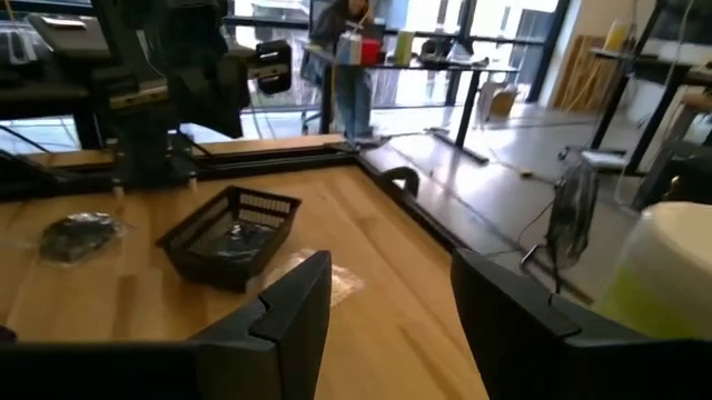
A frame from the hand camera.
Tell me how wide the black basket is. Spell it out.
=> Sixteen centimetres.
